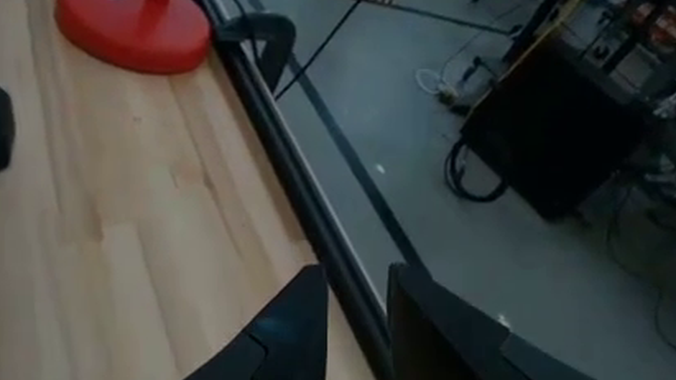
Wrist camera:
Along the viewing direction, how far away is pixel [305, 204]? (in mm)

About 435 mm.

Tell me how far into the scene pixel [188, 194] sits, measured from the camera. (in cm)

About 40.5 cm.

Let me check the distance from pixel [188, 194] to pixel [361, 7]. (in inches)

About 114.9 in.

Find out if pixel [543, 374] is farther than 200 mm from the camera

No.

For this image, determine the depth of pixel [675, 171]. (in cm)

About 263.5 cm.

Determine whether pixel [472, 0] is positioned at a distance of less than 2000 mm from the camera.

No.

